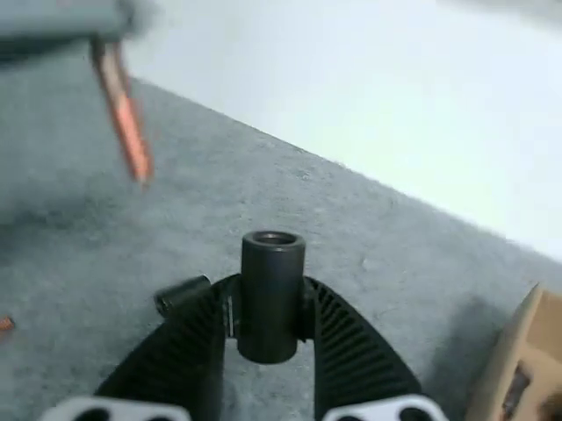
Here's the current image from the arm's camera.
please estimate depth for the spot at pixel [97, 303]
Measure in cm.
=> Around 25.3 centimeters.
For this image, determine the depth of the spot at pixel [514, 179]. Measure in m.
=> The camera is 0.409 meters from the spot at pixel [514, 179].
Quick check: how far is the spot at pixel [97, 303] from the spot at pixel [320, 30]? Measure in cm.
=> Around 36.0 centimeters.
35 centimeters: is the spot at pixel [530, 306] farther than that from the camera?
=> no
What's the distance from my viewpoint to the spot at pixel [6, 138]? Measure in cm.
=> I'd estimate 39.2 centimeters.
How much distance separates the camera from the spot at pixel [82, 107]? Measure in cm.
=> Close to 48.4 centimeters.
